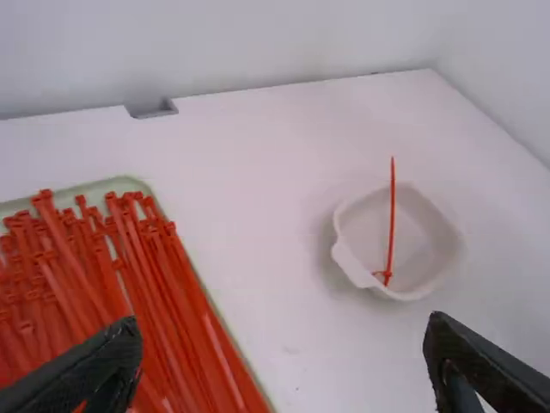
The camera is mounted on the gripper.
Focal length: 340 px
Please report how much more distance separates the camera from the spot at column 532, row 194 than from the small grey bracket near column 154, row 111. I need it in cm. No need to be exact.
20
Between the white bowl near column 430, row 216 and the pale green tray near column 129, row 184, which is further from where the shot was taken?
white bowl
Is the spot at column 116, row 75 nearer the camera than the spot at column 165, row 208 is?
No
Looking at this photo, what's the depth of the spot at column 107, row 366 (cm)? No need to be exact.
8
